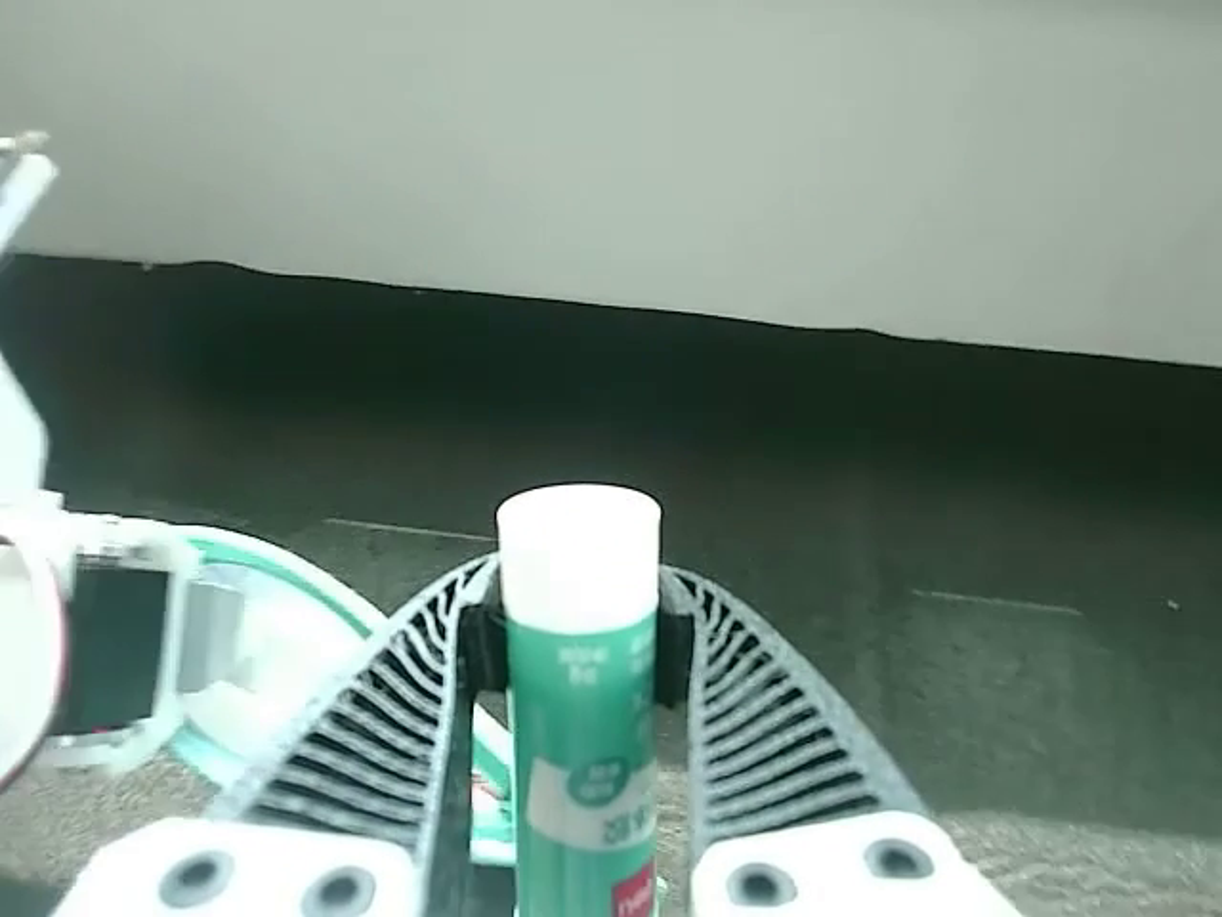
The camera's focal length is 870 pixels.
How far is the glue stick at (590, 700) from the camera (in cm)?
12.0
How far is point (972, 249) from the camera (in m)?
0.45
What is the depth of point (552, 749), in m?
0.12
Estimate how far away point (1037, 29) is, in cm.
34.9
